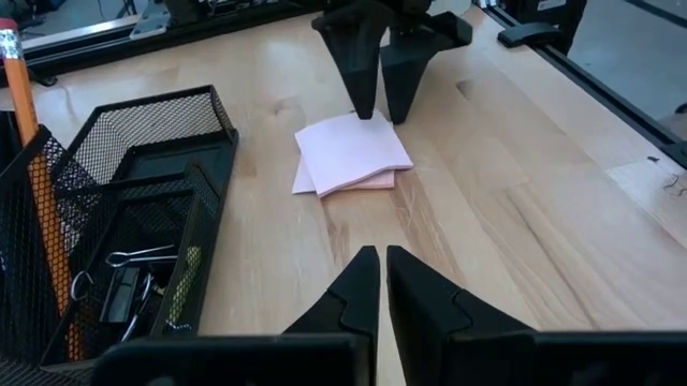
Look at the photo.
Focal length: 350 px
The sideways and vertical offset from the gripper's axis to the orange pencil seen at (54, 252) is 16.7 centimeters left and 3.5 centimeters down.
